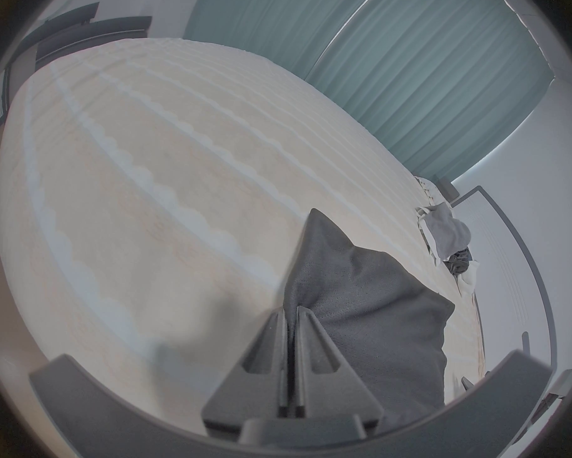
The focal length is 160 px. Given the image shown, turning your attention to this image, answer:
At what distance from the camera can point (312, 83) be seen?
3.631 feet

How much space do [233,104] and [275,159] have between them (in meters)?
0.134

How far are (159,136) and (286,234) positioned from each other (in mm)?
155

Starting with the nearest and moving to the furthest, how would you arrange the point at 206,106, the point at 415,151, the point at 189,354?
1. the point at 189,354
2. the point at 206,106
3. the point at 415,151

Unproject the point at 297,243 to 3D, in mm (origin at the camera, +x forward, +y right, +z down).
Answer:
(140, 10, 12)

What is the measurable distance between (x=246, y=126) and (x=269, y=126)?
48 millimetres

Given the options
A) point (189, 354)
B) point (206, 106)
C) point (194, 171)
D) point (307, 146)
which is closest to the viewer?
point (189, 354)

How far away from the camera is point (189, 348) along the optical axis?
2.63 inches

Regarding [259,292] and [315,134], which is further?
[315,134]

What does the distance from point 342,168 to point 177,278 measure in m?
0.290

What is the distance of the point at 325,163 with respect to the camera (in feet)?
0.813

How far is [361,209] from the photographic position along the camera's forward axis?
0.771 feet

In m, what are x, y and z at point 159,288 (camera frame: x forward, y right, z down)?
(0.074, -0.071, 0.033)

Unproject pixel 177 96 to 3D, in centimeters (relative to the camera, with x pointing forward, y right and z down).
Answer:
(15.7, -15.0, -18.1)

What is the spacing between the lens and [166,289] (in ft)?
0.250

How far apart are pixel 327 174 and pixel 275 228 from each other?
14.3 centimetres

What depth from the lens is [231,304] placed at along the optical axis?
0.091 m

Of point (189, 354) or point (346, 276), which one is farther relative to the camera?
point (346, 276)

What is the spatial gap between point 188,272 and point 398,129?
1.711 meters

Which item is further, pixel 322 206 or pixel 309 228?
pixel 322 206

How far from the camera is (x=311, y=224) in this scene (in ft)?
0.501

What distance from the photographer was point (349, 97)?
108.8 centimetres

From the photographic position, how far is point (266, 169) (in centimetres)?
16.8
